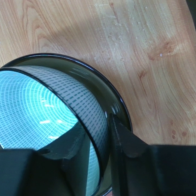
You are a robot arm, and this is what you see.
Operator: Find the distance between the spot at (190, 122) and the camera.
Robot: The depth is 18.5 cm.
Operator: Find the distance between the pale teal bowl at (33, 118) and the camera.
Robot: The depth is 16.4 cm.
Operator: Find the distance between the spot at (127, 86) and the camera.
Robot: The depth is 18.7 cm.
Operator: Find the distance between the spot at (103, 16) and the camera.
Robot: The depth is 17.7 cm.
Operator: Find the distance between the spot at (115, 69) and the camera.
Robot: The depth is 18.6 cm.
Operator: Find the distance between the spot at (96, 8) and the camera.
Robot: The depth is 17.7 cm.
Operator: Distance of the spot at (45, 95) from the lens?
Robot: 16.1 cm, roughly.
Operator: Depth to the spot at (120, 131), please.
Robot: Approximately 10.2 cm.
